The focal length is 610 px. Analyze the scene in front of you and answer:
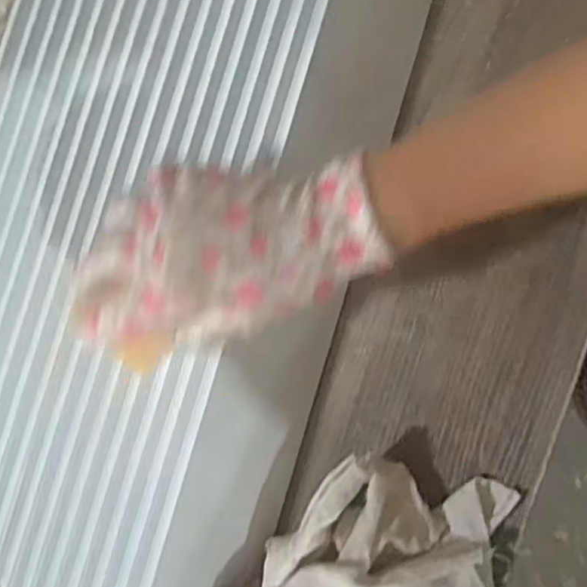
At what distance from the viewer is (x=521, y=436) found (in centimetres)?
42.4

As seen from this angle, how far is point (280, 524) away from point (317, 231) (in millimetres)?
262

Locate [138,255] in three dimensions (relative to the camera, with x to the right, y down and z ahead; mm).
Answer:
(-72, -21, 305)

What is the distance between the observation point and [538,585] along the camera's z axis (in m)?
1.341

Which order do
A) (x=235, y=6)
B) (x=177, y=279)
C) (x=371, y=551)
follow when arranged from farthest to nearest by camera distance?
(x=371, y=551) > (x=235, y=6) > (x=177, y=279)

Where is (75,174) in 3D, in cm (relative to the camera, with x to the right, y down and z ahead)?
(-13.9, -8.1, 40.7)

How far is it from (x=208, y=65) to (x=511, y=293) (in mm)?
254

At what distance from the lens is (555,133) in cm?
25.8

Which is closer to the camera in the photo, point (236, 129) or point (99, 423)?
point (236, 129)

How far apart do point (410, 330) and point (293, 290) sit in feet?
0.550

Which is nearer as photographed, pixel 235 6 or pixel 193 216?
pixel 193 216

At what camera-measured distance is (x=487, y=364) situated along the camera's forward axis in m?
0.423

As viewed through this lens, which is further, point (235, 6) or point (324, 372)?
point (324, 372)

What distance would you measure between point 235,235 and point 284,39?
5.80 inches

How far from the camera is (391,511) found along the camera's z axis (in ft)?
1.392

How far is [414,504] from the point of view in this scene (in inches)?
16.94

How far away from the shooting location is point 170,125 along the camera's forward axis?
15.12 inches

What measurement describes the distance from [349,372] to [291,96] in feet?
0.660

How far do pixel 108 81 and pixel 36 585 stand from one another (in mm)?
315

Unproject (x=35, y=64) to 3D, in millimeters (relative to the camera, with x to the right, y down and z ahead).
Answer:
(-169, -153, 403)

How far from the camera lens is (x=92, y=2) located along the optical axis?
0.387 metres

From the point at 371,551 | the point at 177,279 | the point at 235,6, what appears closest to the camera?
the point at 177,279

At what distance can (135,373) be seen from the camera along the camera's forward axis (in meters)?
0.412
